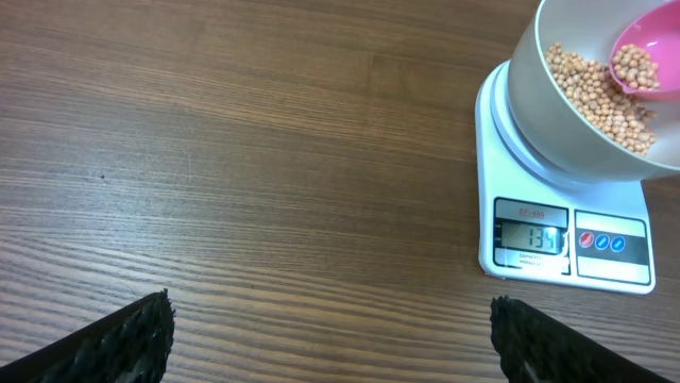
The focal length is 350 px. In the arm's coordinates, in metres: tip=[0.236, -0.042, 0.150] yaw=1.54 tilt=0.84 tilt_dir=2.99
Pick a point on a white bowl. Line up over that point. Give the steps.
White bowl: at (584, 25)
Where the gripper would land: (307, 322)
Error right in the picture ≈ 0.229 m
Error up in the picture ≈ 0.247 m
Picture right, in the arm's axes = (cos(yaw), sin(yaw)) = (cos(1.54), sin(1.54)) = (0.031, 1.000)
Picture up, in the arm's axes = (-sin(yaw), cos(yaw)) = (-1.000, 0.031)
Move = error right × picture right + error up × picture up = 0.229 × (0.031, 1.000) + 0.247 × (-1.000, 0.031) = (-0.240, 0.237) m
New position = tip + move = (0.236, -0.042) + (-0.240, 0.237) = (-0.004, 0.195) m
Distance to move = √((-0.240)² + 0.237²) = 0.337 m
Lined up before the move (within 0.02 m)? 0.337 ≥ 0.02, so no
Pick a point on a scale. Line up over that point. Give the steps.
Scale: at (565, 235)
Where the gripper would land: (307, 322)
Error right in the picture ≈ 0.207 m
Error up in the picture ≈ 0.068 m
Picture right, in the arm's axes = (cos(yaw), sin(yaw)) = (cos(1.54), sin(1.54)) = (0.031, 1.000)
Picture up, in the arm's axes = (-sin(yaw), cos(yaw)) = (-1.000, 0.031)
Move = error right × picture right + error up × picture up = 0.207 × (0.031, 1.000) + 0.068 × (-1.000, 0.031) = (-0.062, 0.209) m
New position = tip + move = (0.236, -0.042) + (-0.062, 0.209) = (0.174, 0.167) m
Distance to move = √((-0.062)² + 0.209²) = 0.218 m
Lined up before the move (within 0.02 m)? 0.218 ≥ 0.02, so no
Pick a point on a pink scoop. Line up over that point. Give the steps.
Pink scoop: at (652, 32)
Where the gripper would land: (307, 322)
Error right in the picture ≈ 0.274 m
Error up in the picture ≈ 0.230 m
Picture right, in the arm's axes = (cos(yaw), sin(yaw)) = (cos(1.54), sin(1.54)) = (0.031, 1.000)
Picture up, in the arm's axes = (-sin(yaw), cos(yaw)) = (-1.000, 0.031)
Move = error right × picture right + error up × picture up = 0.274 × (0.031, 1.000) + 0.230 × (-1.000, 0.031) = (-0.222, 0.281) m
New position = tip + move = (0.236, -0.042) + (-0.222, 0.281) = (0.014, 0.239) m
Distance to move = √((-0.222)² + 0.281²) = 0.358 m
Lined up before the move (within 0.02 m)? 0.358 ≥ 0.02, so no
